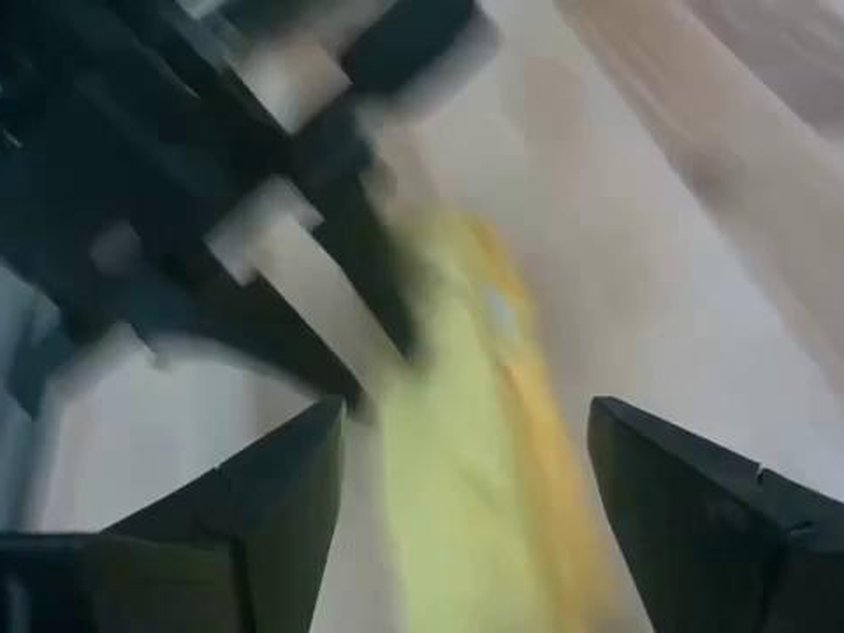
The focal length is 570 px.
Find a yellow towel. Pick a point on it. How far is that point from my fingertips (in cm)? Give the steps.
Where the fingertips would meet: pixel (467, 416), depth ≈ 10.9 cm
Yellow towel: pixel (491, 528), depth ≈ 16.6 cm
Ahead = object depth - fingertip depth = 16.6 - 10.9 = 5.7 cm
Right of the fingertips ≈ 1.3 cm
Down from the fingertips ≈ 4.2 cm
Straight-line distance = sqrt(ahead^2 + right^2 + down^2) = sqrt(5.7^2 + 1.3^2 + 4.2^2) = 7.2 cm
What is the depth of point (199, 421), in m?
0.24
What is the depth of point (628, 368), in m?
0.18
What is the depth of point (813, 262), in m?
0.17
